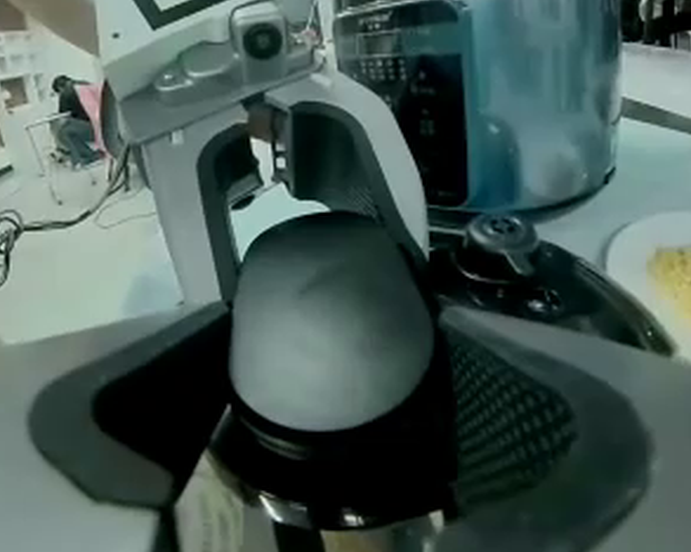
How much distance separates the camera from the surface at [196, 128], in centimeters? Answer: 14.1 cm.
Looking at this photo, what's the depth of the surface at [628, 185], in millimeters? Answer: 286 mm.
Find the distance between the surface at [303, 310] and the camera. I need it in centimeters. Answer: 9.9 cm.
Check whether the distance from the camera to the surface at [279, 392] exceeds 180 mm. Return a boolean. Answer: False
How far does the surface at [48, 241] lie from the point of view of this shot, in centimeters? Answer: 198.2 cm.
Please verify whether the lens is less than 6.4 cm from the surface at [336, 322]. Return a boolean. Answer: False
